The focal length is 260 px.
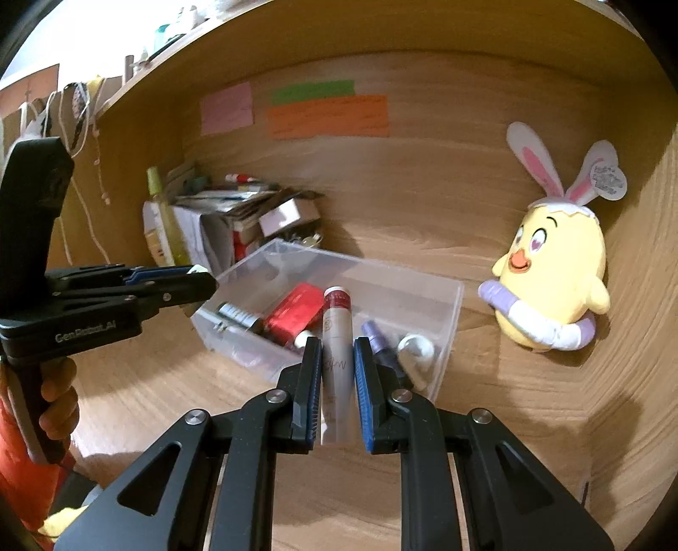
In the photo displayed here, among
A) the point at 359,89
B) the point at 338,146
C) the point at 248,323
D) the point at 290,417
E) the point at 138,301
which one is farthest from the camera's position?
the point at 338,146

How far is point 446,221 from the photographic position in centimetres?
35.7

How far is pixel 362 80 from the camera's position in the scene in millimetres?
291

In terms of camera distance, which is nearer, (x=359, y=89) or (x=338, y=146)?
(x=359, y=89)

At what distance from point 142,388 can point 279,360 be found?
0.662ft

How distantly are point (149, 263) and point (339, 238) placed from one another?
418mm

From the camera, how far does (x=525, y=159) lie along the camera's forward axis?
239 millimetres

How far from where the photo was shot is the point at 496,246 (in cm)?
33.8

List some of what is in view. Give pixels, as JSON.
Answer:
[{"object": "clear box", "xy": [445, 305]}]

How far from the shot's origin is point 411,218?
37.9 cm

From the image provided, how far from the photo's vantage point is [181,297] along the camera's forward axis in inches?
5.47

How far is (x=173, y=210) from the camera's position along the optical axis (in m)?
0.368

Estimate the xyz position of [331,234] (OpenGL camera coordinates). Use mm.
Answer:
(-5, 83, -451)

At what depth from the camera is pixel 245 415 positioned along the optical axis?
0.221ft

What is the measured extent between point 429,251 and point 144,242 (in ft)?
1.851

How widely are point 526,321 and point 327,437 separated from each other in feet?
0.710

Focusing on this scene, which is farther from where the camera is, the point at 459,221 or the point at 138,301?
the point at 459,221

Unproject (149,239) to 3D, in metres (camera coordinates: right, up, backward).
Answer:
(-0.339, 0.078, -0.390)
